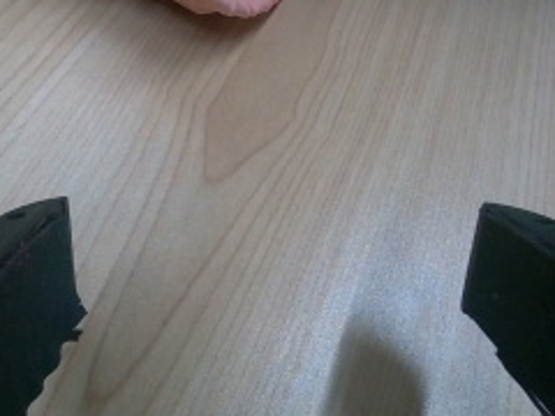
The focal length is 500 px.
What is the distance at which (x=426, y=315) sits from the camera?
0.12m

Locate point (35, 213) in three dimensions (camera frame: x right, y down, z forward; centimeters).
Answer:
(-4.1, 0.1, 8.1)

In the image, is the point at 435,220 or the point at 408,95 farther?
the point at 408,95

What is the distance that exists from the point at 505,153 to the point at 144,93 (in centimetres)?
10.6

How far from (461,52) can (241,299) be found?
0.12 meters

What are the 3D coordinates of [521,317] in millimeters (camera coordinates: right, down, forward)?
(39, 18, 85)

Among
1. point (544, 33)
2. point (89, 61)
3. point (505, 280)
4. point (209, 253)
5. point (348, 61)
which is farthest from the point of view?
point (544, 33)

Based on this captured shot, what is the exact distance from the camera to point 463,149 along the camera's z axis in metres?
0.15

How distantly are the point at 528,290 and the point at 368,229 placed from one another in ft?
0.17

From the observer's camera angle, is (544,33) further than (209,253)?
Yes

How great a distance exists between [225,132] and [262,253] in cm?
3.7

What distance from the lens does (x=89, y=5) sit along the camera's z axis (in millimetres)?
154

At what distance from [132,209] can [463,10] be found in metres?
0.14

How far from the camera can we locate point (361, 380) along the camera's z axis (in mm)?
110

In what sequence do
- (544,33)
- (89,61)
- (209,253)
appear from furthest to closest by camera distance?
(544,33), (89,61), (209,253)

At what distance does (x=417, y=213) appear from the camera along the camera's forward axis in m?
0.14

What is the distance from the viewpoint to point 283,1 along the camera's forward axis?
0.17m

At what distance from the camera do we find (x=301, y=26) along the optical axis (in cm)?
16.7

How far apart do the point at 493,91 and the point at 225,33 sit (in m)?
0.09

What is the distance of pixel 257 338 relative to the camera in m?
0.11

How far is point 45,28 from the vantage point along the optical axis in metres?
0.14

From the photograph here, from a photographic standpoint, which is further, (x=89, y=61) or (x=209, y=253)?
(x=89, y=61)

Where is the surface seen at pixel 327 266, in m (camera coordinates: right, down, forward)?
(0.012, 0.014, 0.123)
